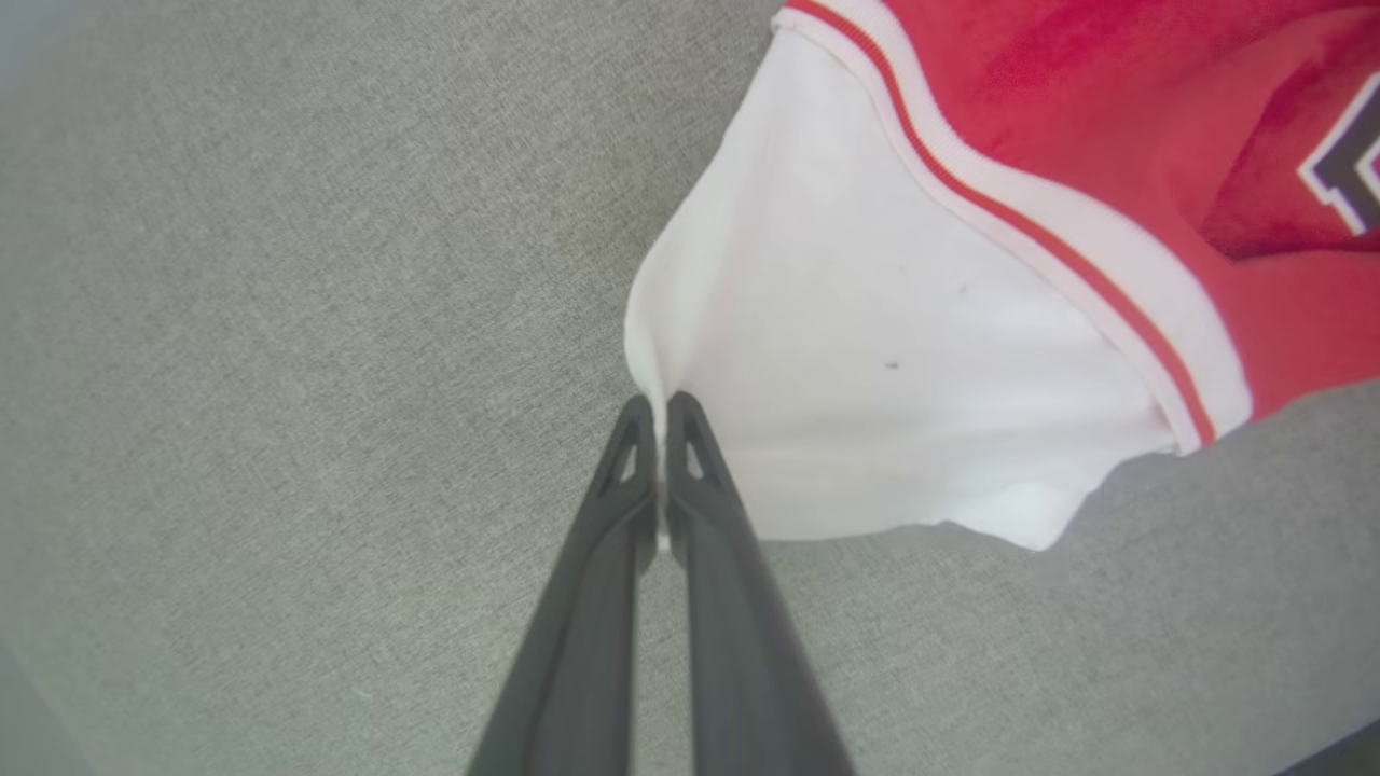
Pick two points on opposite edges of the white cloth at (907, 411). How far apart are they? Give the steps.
Physical span ~ 14.2 cm
Edges: (693, 189), (1041, 549)
Span in pixels = sqrt((1041 - 693)**2 + (549 - 189)**2) = 501 px
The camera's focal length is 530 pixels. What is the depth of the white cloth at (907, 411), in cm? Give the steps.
Distance from the camera = focal length * physical span / span in pixels = 530 * 14.2 / 501 = 15.0 cm
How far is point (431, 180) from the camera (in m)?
0.16
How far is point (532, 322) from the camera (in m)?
0.16
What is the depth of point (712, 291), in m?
0.14
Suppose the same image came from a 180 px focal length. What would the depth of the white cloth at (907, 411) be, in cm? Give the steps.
Distance from the camera = focal length * physical span / span in pixels = 180 * 14.2 / 501 = 5.1 cm
